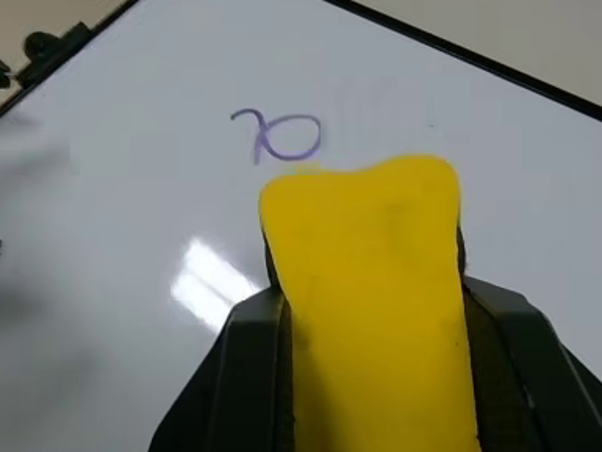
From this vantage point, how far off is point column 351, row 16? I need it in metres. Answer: Estimated at 0.198 metres.
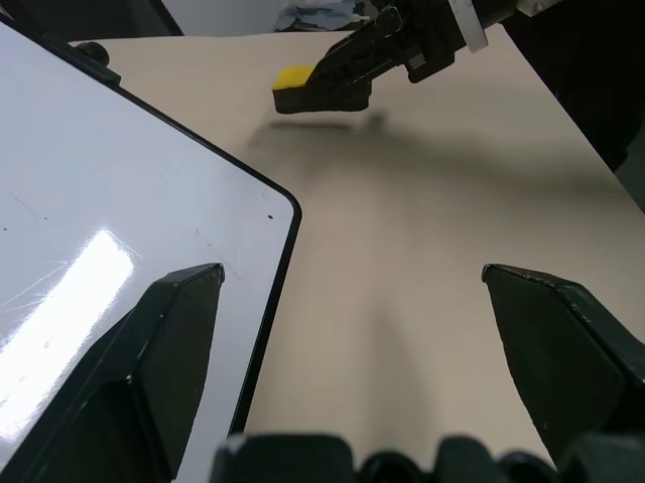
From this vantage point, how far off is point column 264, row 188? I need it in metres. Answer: Estimated at 0.164 metres.
